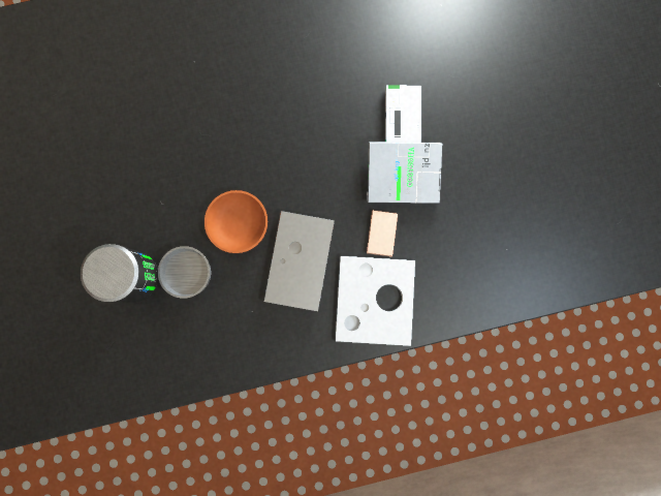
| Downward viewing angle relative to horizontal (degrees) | 85 degrees |
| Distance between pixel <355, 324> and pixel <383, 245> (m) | 0.121m |
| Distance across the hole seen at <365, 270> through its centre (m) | 0.020m |
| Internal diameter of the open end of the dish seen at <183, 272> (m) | 0.067m |
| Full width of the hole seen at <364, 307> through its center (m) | 0.012m |
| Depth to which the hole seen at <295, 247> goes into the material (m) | 0.005m |
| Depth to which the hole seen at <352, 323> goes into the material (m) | 0.011m |
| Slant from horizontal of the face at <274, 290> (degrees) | 0 degrees |
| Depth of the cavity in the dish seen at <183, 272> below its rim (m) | 0.022m |
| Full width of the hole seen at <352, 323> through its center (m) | 0.023m |
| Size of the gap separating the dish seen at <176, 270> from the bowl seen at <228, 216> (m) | 0.020m |
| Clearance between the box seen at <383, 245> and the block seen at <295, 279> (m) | 0.053m |
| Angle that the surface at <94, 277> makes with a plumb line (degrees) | 90 degrees |
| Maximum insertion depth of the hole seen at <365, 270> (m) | 0.004m |
